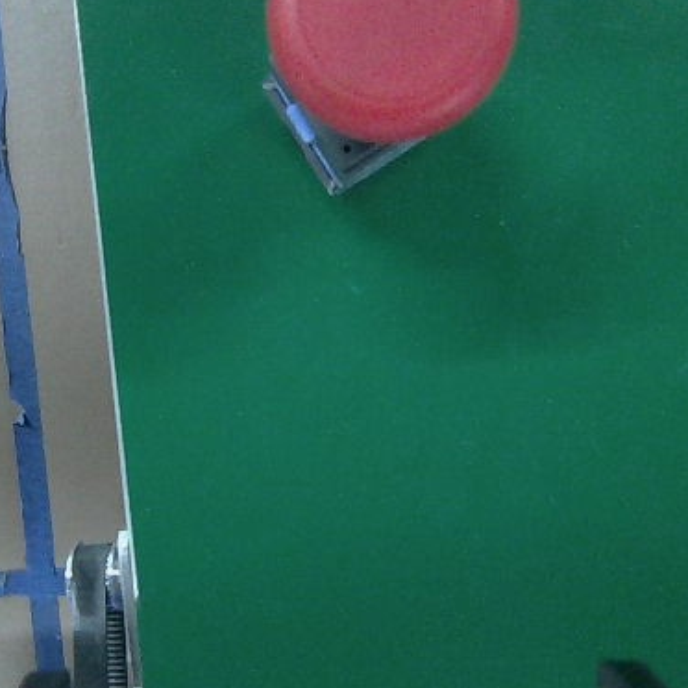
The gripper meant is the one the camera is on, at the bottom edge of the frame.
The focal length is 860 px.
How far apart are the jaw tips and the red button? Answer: Around 11.7 cm to the red button.
